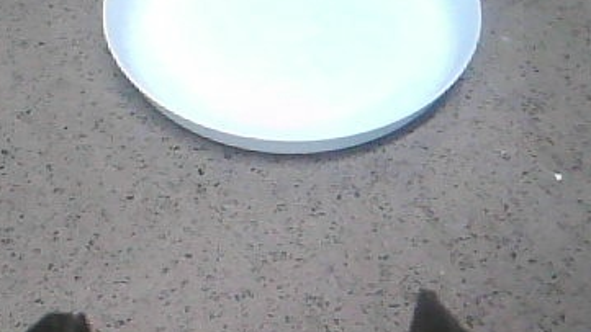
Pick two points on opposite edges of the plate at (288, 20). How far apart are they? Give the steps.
True size: about 17.9 cm
Edge pixels: (103, 22), (480, 22)
Size in pixels = 480 - 103 = 377 px
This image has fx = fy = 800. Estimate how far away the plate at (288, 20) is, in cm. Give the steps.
Depth = focal length * true size / size in pixels = 800 * 17.9 / 377 = 38.0 cm
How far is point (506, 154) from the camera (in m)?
0.354
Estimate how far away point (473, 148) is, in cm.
35.7
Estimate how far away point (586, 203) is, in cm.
33.7
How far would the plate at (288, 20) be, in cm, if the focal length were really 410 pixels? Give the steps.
Depth = focal length * true size / size in pixels = 410 * 17.9 / 377 = 19.5 cm
